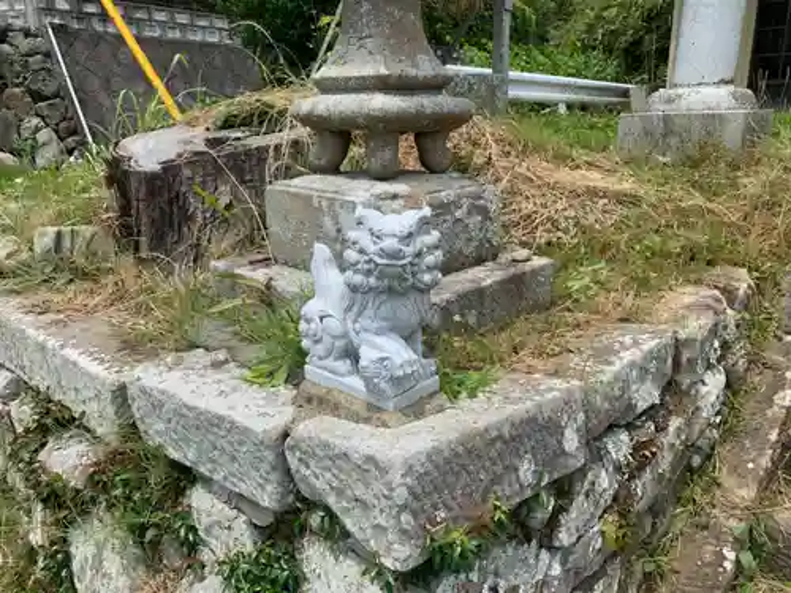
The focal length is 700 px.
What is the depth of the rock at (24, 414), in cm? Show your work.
Edge pixels: (24, 392), (24, 433)
Real span ≈ 13.8 cm
Span in pixels = 433 − 392 = 41 px
Distance = focal length × real span / span in pixels = 700 × 13.8 / 41 = 235.6 cm
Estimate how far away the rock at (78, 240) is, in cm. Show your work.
Edge pixels: (33, 242), (114, 242)
Real span ≈ 31.9 cm
Span in pixels = 114 − 33 = 81 px
Distance = focal length × real span / span in pixels = 700 × 31.9 / 81 = 275.7 cm
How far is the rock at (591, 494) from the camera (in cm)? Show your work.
Edge pixels: (623, 427), (560, 547)
Real span ≈ 34.6 cm
Span in pixels = √((623 − 560)² + (547 − 427)²) = 136 px
Distance = focal length × real span / span in pixels = 700 × 34.6 / 136 = 178.1 cm
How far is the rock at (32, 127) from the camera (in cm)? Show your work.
Edge pixels: (20, 137), (42, 120)
Real span ≈ 33.7 cm
Span in pixels = √((42 − 20)² + (137 − 120)²) = 28 px
Distance = focal length × real span / span in pixels = 700 × 33.7 / 28 = 842.5 cm
